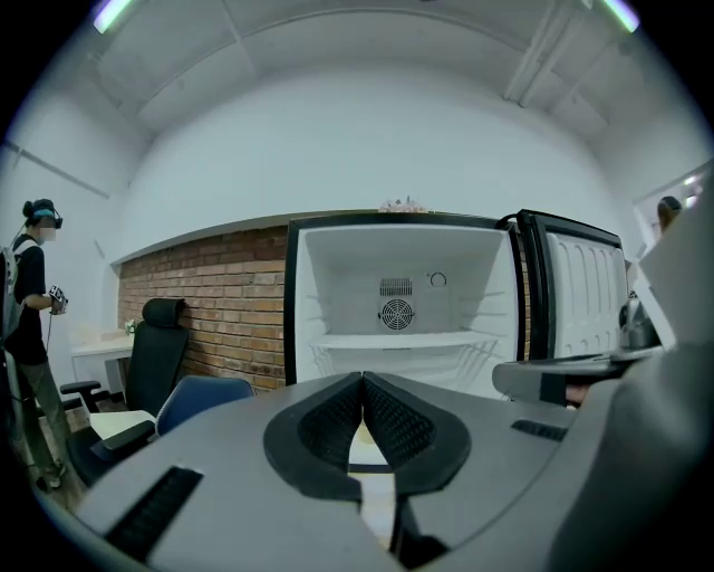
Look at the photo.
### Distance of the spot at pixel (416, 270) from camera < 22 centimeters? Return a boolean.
False

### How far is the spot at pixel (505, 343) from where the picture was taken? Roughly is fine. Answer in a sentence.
From where the picture was taken, the spot at pixel (505, 343) is about 25 centimeters away.

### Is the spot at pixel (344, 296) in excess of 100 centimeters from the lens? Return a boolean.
False

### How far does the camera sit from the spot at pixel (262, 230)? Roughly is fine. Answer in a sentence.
The depth of the spot at pixel (262, 230) is 77 centimeters.

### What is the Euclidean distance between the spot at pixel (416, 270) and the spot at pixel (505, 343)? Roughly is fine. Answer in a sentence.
The distance of the spot at pixel (416, 270) from the spot at pixel (505, 343) is about 30 centimeters.

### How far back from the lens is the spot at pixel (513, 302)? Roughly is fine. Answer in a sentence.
The distance from the camera to the spot at pixel (513, 302) is 24 centimeters.

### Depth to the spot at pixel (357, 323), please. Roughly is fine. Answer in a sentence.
Seen from the camera, the spot at pixel (357, 323) lies at a depth of 47 centimeters.

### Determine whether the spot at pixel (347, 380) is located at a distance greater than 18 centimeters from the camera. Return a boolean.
False

